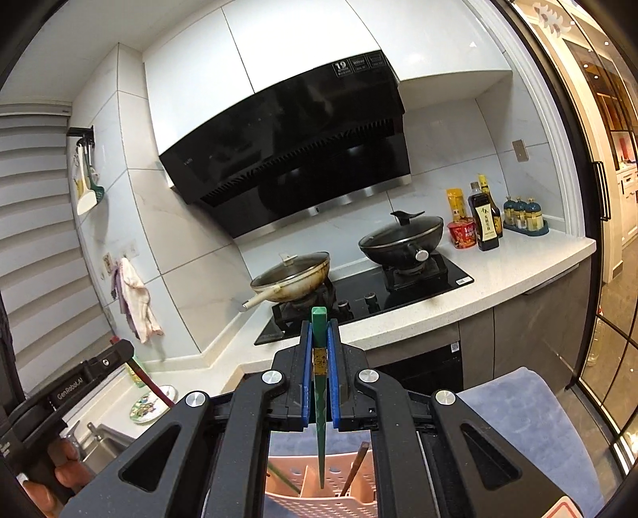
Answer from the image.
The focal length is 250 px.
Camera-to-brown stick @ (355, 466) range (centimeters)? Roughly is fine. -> About 19 centimetres.
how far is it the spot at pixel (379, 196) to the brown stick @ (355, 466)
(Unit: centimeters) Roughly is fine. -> Around 107 centimetres, point to point.
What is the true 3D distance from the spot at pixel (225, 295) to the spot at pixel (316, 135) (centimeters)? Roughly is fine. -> My estimate is 74 centimetres.
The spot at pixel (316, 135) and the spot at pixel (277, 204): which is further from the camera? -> The spot at pixel (277, 204), it's more distant.
